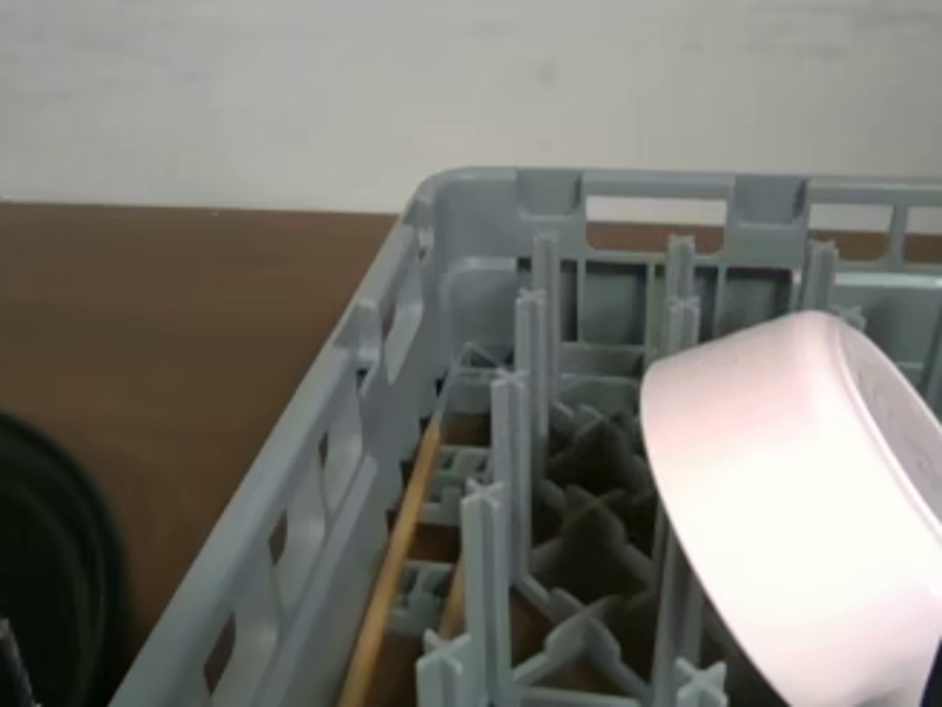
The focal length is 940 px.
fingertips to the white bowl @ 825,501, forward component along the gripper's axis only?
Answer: Approx. 105 millimeters.
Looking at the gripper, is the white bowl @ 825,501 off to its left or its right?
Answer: Right.
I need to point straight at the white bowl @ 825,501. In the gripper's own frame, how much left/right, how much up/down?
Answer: 82 millimeters to the right / 53 millimeters down.
